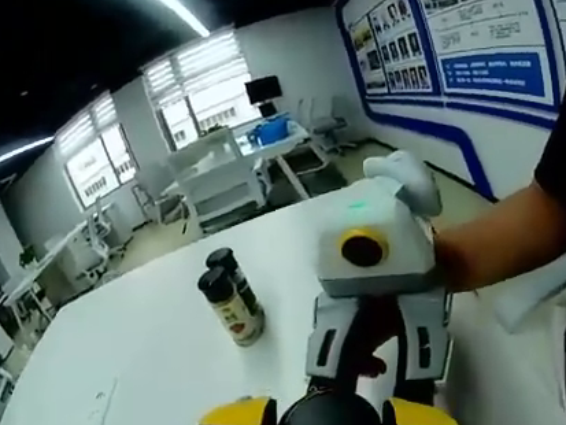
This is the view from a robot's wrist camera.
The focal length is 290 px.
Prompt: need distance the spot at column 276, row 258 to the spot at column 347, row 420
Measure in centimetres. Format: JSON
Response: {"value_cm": 46.6}

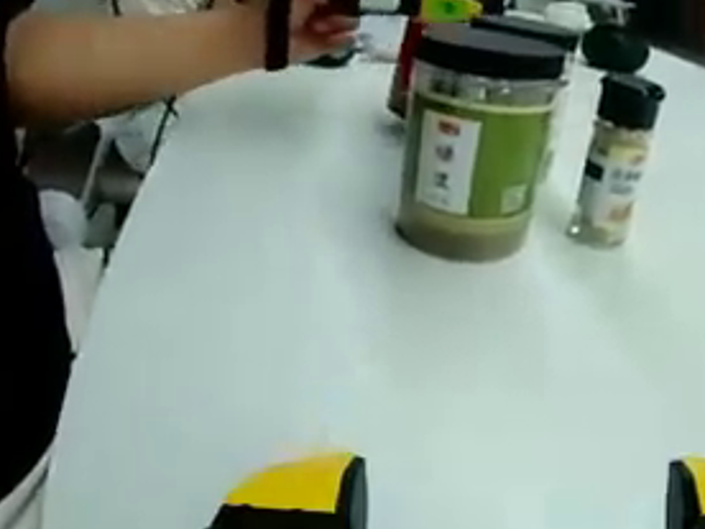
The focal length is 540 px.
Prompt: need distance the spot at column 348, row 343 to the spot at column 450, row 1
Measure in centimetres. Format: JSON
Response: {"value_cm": 28.2}

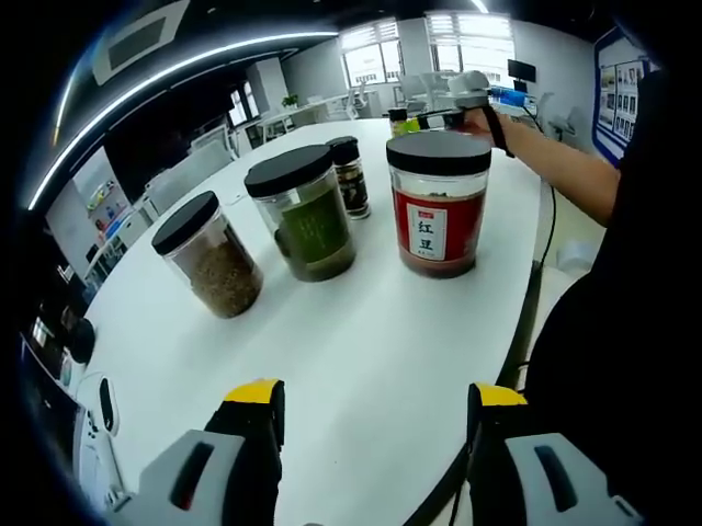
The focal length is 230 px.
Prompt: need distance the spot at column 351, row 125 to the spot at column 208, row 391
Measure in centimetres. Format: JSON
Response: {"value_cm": 97.6}

